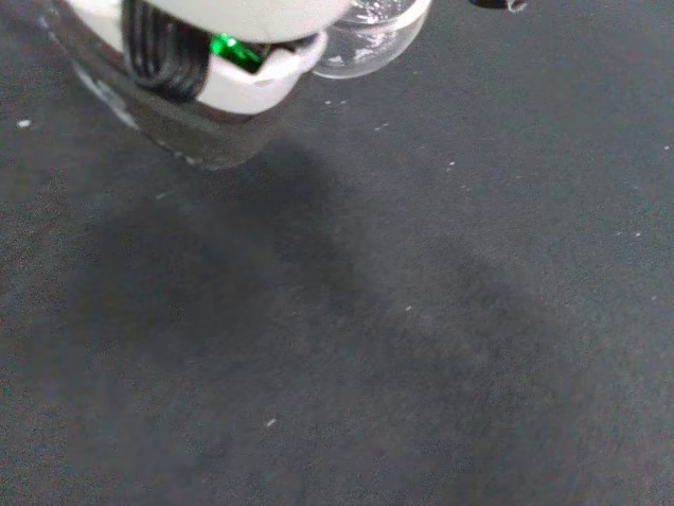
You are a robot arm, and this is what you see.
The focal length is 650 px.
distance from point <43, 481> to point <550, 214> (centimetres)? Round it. The distance from point <43, 481> to point <550, 214> is 15 cm.
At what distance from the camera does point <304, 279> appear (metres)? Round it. Along the camera's viewing axis, point <304, 279> is 0.14 m out.
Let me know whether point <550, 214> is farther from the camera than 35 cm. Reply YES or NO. NO
